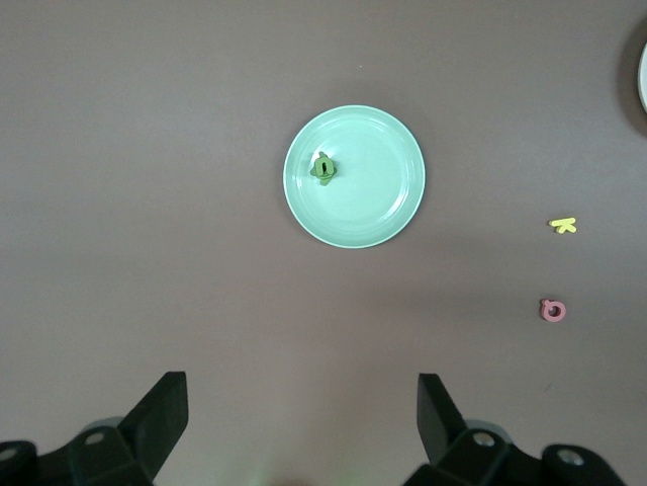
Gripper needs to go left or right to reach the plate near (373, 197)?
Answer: right
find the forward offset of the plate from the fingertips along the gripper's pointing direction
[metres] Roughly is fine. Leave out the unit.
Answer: 0.42
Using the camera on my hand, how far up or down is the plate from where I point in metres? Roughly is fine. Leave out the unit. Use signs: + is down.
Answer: -0.10
